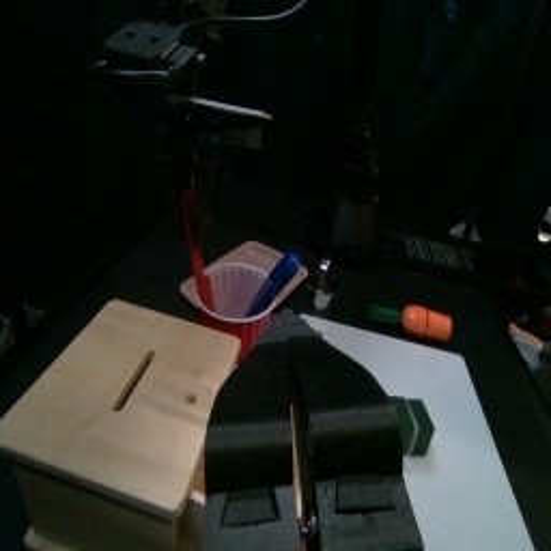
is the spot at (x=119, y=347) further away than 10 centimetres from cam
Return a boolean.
True

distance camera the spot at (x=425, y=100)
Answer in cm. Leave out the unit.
82

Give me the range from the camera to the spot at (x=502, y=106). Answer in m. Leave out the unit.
0.79

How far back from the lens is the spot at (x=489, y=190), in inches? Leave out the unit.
34

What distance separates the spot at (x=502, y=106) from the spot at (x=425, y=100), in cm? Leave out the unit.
18

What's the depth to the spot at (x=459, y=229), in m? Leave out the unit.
0.91

